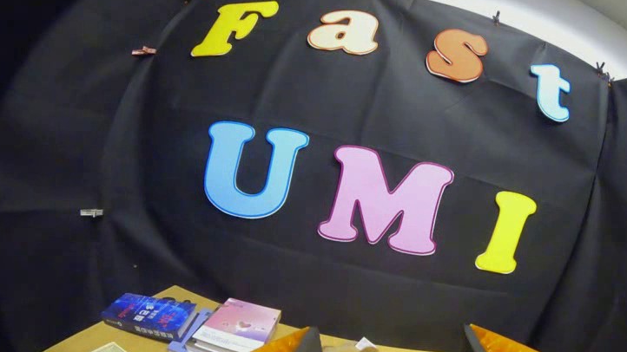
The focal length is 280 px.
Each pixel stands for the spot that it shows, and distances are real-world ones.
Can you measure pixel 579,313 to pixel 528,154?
74.5 centimetres
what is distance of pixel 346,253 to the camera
79.2 centimetres
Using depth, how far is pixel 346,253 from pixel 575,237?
84.2 centimetres
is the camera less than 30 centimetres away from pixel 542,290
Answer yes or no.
no
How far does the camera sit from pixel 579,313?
57.8 centimetres
